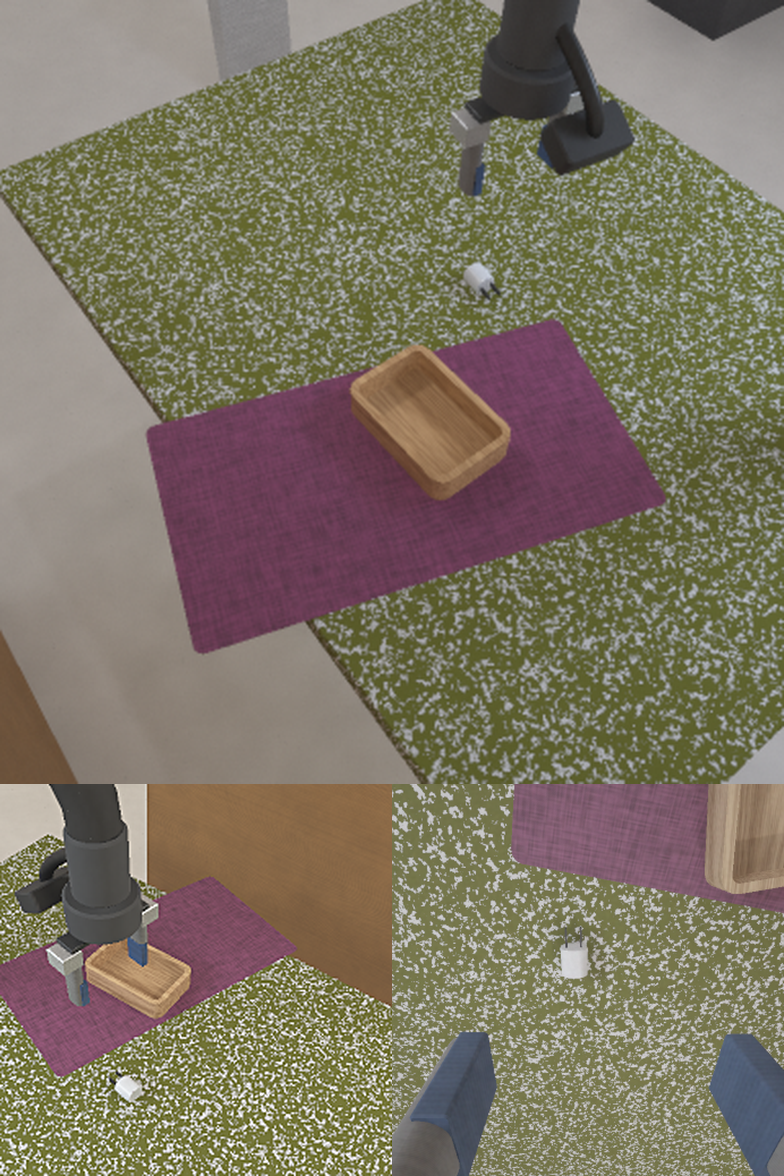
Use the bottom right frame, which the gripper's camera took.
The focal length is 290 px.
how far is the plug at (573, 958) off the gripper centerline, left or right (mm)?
12 mm left

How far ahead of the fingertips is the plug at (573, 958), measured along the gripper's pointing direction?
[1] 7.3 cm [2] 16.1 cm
[2]

